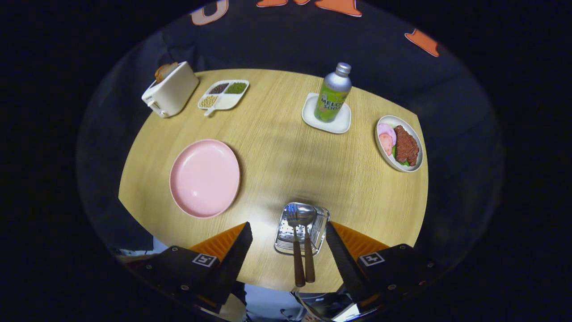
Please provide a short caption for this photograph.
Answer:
A gripper is positioned above a wooden table set with dishes, a bottle and utensils.
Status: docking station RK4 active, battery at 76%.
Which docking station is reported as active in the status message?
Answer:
The active docking station is RK4.
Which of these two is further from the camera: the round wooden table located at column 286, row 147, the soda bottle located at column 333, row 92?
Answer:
The round wooden table.
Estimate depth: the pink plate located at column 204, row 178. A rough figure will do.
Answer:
31 cm.
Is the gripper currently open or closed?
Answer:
The gripper is open.
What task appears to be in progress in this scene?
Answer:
Arranging or clearing tableware
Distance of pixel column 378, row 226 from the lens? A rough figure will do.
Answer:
28 cm.
